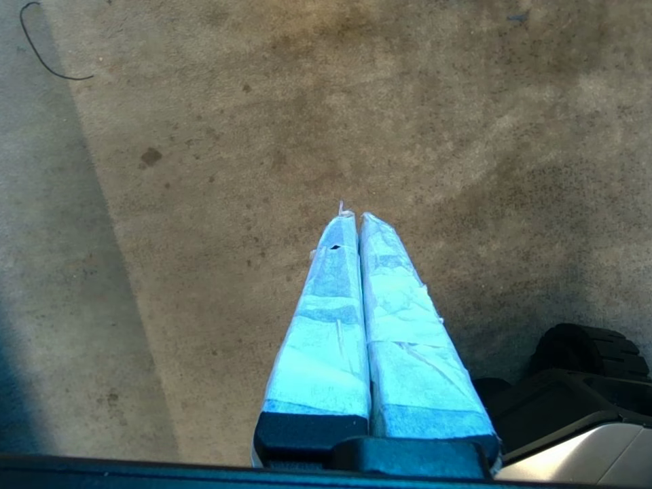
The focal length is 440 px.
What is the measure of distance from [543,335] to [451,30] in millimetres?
389

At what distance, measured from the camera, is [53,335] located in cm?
55.8

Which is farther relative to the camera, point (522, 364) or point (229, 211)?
point (522, 364)

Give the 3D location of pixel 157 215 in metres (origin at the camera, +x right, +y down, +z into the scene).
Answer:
(-0.205, -0.035, 0.527)

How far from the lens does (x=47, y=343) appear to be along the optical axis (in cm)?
56.1

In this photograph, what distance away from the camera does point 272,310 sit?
1.822ft

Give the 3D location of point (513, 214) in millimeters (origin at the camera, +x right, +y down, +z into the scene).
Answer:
(227, -36, 535)

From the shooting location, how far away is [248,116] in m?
0.504

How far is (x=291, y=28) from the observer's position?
485mm

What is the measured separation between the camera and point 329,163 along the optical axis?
1.695 feet

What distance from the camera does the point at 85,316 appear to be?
1.815ft

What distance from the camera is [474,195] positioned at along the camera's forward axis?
52.9 cm

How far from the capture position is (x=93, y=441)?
0.593m

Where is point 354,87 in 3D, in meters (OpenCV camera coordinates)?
(0.032, -0.178, 0.499)

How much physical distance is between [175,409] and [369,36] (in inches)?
20.82

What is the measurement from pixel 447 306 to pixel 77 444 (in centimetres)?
54.1

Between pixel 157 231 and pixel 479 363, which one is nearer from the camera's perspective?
pixel 157 231

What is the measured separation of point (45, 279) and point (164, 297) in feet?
0.498

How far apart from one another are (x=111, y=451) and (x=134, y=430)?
4.8cm

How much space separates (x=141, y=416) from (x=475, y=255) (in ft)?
1.612

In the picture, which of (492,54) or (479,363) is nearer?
(492,54)
